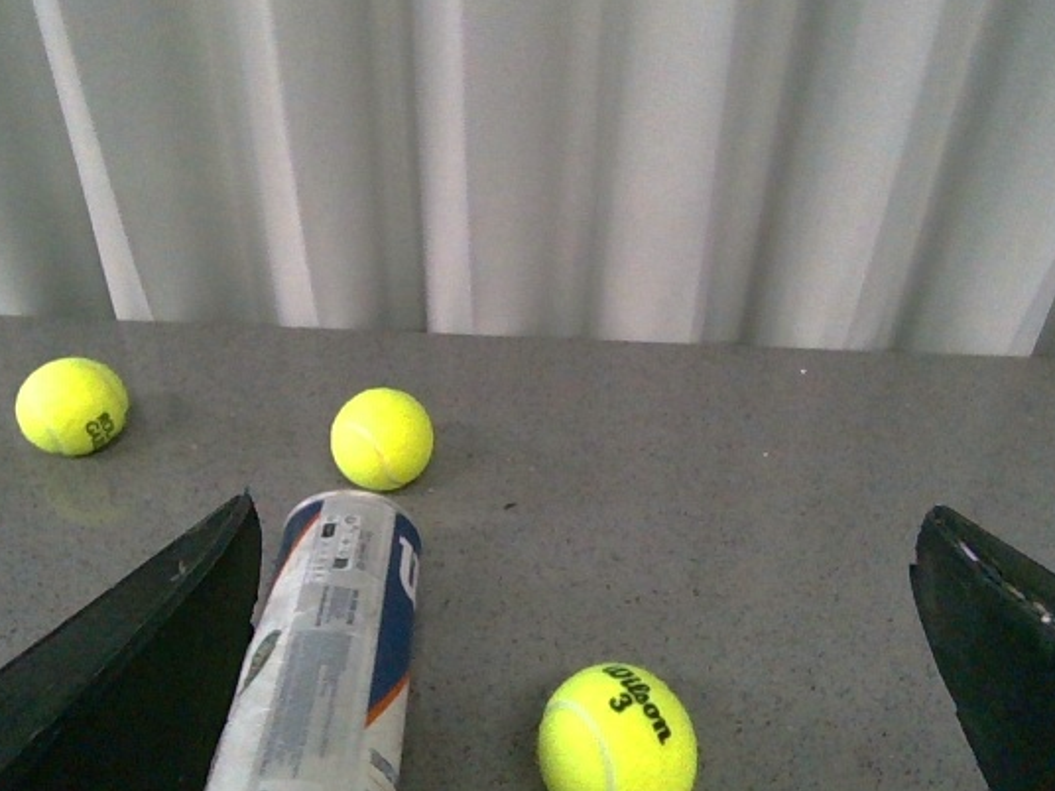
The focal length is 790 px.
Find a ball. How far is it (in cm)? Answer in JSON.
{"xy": [619, 736], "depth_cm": 30.9}
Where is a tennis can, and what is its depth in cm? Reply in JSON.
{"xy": [329, 669], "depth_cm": 30.9}
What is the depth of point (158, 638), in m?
0.076
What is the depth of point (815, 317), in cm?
70.5
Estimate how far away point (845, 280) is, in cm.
67.7
